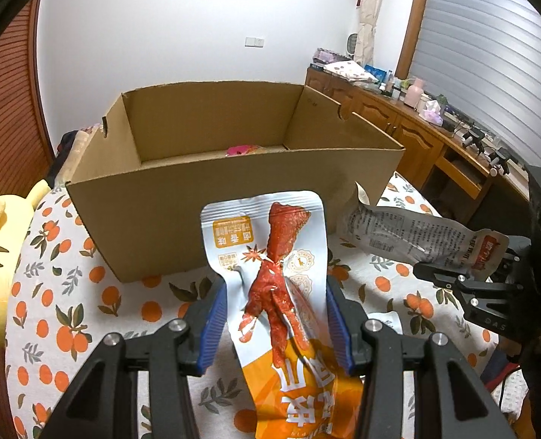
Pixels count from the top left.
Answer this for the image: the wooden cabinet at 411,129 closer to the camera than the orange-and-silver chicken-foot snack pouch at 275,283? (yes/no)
no

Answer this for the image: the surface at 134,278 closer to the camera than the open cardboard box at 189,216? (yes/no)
no

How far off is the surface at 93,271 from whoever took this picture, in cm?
19.1 cm

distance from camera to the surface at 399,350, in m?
0.061 m

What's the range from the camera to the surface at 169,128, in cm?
32.1 cm

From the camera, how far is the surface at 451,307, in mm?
216 mm

